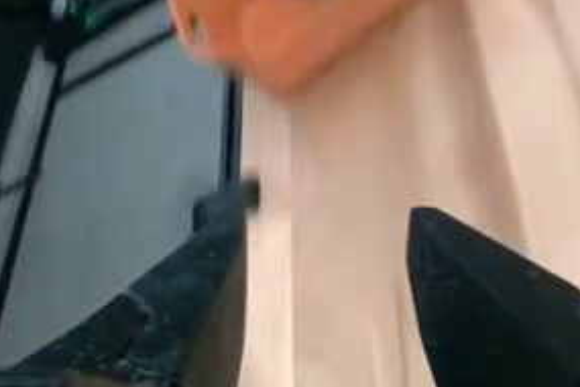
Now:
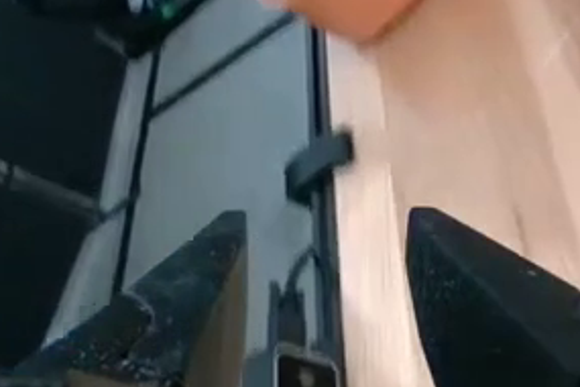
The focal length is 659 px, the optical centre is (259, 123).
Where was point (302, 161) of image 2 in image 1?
[211, 200]
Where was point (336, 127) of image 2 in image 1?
[245, 172]
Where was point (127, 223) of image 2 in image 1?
[24, 200]
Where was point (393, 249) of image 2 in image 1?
[287, 297]
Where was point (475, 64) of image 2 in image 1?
[376, 133]
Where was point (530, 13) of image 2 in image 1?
[428, 94]
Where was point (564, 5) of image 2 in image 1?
[458, 93]
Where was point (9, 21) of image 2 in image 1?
out of view
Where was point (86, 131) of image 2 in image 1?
out of view
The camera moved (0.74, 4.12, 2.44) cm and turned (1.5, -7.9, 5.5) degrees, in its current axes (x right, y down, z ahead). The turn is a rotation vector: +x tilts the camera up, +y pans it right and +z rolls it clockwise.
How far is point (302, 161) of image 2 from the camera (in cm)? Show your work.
In image 1: (211, 200)
Lens distortion: small
Without the rotation = (211, 200) rotated by (-1.5, 7.9, -5.5) degrees = (310, 217)
Parallax in y = 217 - 161 = 56 px
Pixels from centre = 217 - 123 = 94 px
Depth = (focal length * move down - pixels from centre * move ahead) / parallax = (659 * 4.12 - 94 * 2.44) / 56 = (2715.08 - 229.36) / 56 = 2485.72 / 56 = 44.4 cm
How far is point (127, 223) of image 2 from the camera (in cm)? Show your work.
In image 1: (24, 200)
Lens distortion: small
Without the rotation = (24, 200) rotated by (-1.5, 7.9, -5.5) degrees = (130, 232)
Parallax in y = 232 - 223 = 9 px, too small to triangulate
Depth by eye ≈ 249.0 cm
